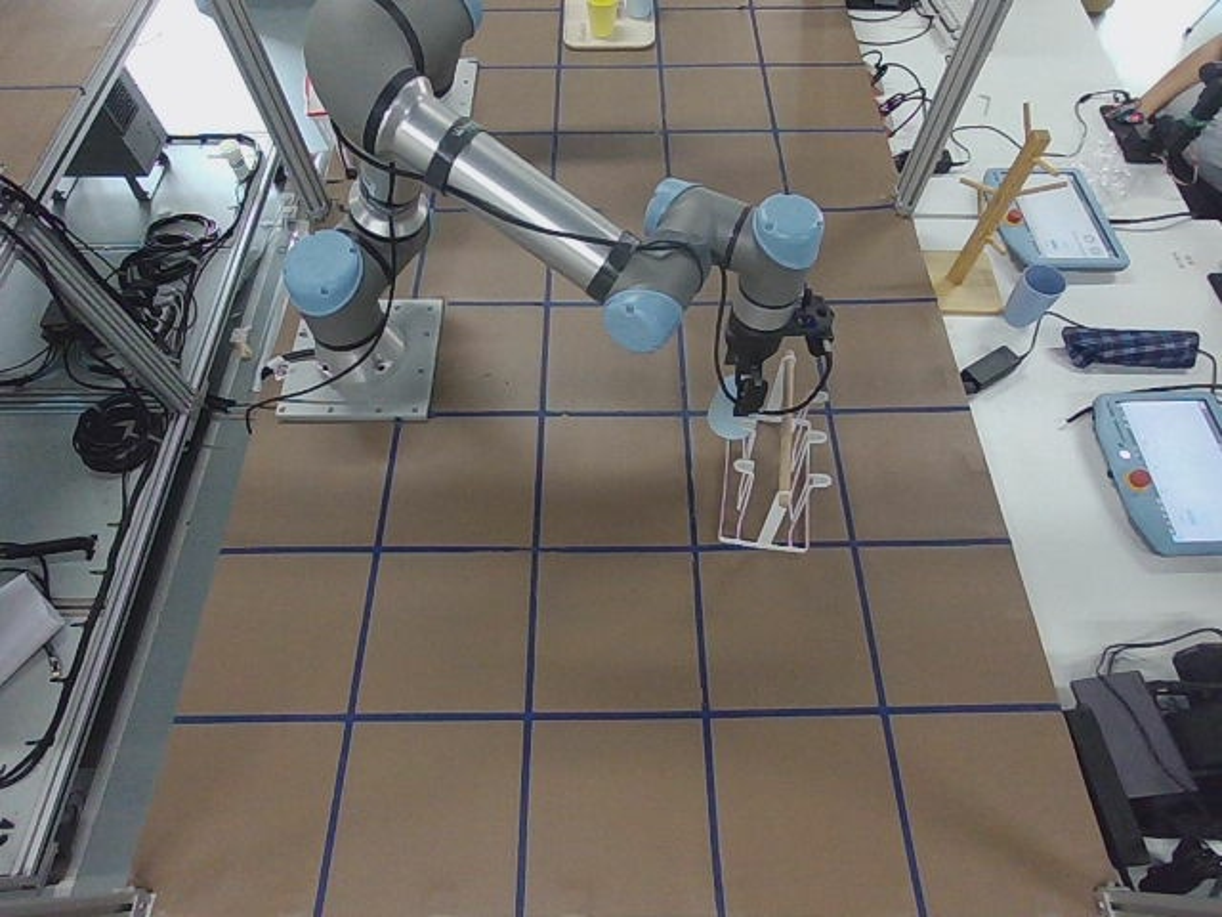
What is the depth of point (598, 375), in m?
1.219
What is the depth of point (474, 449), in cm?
114.8
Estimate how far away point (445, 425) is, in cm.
117.2
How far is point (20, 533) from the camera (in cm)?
177.9
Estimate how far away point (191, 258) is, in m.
2.202
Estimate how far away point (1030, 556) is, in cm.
112.7
